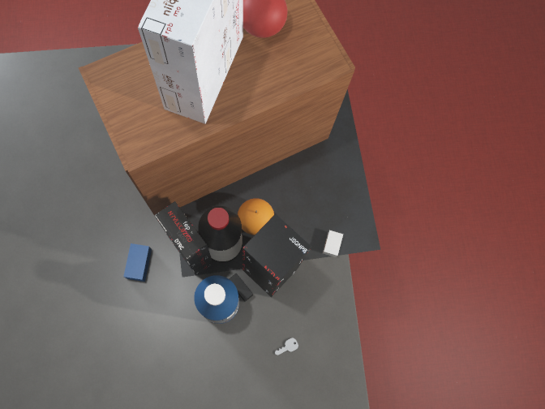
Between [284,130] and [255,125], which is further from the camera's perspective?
[284,130]

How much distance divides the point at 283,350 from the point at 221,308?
6.72 inches

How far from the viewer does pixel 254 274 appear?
2.855 feet

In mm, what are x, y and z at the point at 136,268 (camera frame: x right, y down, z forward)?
(-230, 108, 910)

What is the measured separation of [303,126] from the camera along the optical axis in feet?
2.92

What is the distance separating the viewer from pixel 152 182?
0.79 metres

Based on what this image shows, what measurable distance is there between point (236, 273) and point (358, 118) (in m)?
1.16

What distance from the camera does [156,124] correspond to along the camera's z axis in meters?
0.74

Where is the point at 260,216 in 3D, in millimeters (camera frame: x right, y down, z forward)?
(-20, 20, 913)

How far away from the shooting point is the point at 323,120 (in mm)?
910

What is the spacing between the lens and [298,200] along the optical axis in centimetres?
98.4

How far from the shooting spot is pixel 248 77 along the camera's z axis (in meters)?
0.77

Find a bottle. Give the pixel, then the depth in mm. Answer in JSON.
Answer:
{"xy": [221, 233], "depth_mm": 792}

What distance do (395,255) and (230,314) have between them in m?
1.09

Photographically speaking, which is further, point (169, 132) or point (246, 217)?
point (246, 217)

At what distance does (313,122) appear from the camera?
897 mm

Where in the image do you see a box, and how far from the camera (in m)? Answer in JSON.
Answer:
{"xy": [273, 255], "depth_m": 0.743}

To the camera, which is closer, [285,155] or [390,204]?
[285,155]

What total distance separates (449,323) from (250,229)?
1.09 meters
